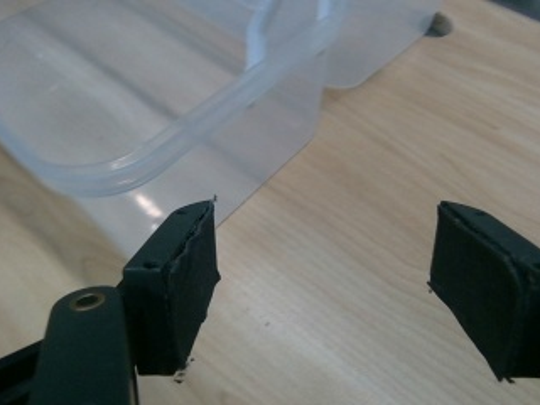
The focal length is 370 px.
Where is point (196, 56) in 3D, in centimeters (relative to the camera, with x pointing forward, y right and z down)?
(33.4, -6.5, -13.1)

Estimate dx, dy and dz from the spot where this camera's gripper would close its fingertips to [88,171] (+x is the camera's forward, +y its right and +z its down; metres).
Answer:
(0.030, -0.084, -0.018)

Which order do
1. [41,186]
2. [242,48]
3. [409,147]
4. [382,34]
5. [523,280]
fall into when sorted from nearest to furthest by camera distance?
[523,280]
[41,186]
[409,147]
[382,34]
[242,48]

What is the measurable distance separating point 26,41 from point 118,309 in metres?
0.38

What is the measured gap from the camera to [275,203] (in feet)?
0.83

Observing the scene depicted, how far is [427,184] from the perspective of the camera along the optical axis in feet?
0.86

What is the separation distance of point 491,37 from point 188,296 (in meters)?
0.41

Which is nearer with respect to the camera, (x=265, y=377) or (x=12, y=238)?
(x=265, y=377)

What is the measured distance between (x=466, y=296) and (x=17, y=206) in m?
0.27

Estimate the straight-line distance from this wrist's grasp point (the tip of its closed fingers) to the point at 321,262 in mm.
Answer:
123

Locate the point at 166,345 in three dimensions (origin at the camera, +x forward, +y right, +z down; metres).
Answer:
(0.073, -0.020, 0.028)

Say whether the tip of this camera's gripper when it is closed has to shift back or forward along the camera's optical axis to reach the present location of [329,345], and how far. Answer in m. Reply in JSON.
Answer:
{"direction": "forward", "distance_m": 0.091}

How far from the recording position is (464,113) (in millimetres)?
300

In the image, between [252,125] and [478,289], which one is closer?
[478,289]

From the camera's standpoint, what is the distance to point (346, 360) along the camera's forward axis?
0.20 metres

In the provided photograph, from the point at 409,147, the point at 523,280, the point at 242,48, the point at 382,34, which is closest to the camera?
the point at 523,280

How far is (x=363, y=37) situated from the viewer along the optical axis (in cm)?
30.4

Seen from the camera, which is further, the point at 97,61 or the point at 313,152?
the point at 97,61

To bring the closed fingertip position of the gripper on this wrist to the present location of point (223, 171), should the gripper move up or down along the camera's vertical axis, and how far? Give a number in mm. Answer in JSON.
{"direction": "up", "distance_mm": 29}

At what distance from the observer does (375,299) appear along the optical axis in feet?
0.71

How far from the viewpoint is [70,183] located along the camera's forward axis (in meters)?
0.14

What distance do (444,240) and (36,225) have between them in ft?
0.81

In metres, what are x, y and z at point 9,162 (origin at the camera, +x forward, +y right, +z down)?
(0.269, -0.184, -0.028)

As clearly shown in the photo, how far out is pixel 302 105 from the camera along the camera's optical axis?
298 millimetres

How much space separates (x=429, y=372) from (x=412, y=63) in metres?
0.27

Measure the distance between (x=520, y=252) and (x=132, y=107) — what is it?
29.2 cm

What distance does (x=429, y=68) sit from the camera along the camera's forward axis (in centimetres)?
33.1
